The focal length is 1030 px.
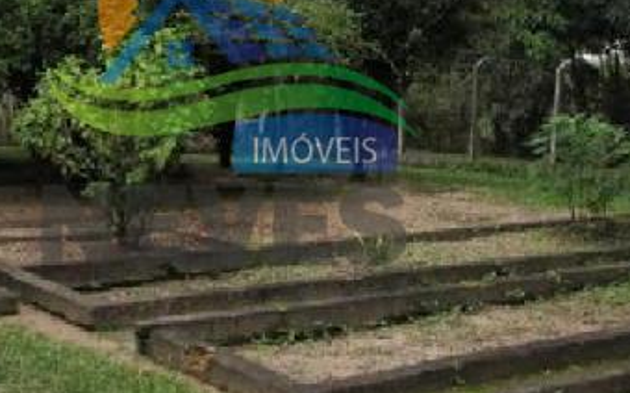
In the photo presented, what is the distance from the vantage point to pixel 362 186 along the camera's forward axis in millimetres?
14300

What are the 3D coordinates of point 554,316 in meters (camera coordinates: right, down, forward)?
(1.53, 0.75, 6.91)

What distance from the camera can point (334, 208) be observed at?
12.0 metres

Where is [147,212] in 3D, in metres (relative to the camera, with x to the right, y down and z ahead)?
(-1.46, 0.14, 8.95)

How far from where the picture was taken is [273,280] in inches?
295

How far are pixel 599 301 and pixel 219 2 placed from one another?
564 centimetres

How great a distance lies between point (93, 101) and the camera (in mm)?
7712

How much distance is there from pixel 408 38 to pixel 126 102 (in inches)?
285

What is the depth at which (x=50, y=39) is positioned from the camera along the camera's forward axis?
10934 mm

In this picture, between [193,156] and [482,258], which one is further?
[193,156]

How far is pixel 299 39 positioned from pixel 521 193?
3720 millimetres

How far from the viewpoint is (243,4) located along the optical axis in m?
11.4

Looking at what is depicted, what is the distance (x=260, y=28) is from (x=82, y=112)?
13.9 ft

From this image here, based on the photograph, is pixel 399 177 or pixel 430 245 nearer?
pixel 430 245

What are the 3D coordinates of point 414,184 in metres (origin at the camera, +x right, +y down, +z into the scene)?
(1.38, -0.18, 14.72)

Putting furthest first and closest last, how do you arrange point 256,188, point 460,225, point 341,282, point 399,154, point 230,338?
point 399,154
point 256,188
point 460,225
point 341,282
point 230,338

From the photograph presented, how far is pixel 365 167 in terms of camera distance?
15.5 m

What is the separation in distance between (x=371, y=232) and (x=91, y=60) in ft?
11.5

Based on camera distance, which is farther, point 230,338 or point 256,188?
point 256,188

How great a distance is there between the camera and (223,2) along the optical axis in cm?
1125

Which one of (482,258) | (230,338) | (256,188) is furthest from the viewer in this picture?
(256,188)

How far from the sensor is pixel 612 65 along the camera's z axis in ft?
57.6

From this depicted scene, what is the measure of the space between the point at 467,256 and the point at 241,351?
3.38 metres
